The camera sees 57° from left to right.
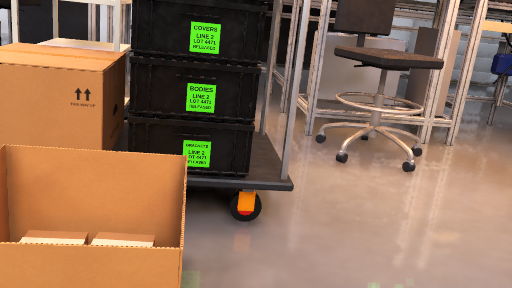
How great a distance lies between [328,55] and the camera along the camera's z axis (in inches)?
117.96

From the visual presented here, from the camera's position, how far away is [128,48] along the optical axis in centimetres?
251.7

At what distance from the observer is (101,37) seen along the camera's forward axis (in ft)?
19.579

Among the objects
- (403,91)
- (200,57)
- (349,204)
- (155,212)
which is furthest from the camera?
(403,91)

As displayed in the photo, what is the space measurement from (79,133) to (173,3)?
50.1 cm

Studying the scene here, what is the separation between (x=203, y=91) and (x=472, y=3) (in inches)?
93.49

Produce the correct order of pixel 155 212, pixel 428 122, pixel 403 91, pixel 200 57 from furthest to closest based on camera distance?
pixel 403 91 → pixel 428 122 → pixel 200 57 → pixel 155 212

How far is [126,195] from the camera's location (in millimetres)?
1279

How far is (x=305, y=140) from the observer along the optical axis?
2712mm

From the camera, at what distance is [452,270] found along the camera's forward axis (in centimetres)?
145.0

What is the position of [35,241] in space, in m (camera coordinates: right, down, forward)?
(-0.545, 0.241, 1.154)

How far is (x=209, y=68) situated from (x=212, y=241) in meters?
0.537

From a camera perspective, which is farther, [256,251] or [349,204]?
[349,204]

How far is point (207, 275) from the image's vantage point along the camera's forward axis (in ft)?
4.198

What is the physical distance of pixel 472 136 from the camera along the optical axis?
129.26 inches

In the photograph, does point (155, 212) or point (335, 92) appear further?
point (335, 92)

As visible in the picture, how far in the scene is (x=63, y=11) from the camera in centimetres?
341.8

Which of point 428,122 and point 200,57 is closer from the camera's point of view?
point 200,57

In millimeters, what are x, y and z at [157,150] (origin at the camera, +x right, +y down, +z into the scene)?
(-316, 21, 1497)

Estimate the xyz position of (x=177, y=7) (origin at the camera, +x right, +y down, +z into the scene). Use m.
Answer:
(-0.231, -0.402, 1.376)

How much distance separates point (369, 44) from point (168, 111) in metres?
1.920

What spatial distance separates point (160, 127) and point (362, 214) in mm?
838

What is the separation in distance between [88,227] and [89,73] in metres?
0.464
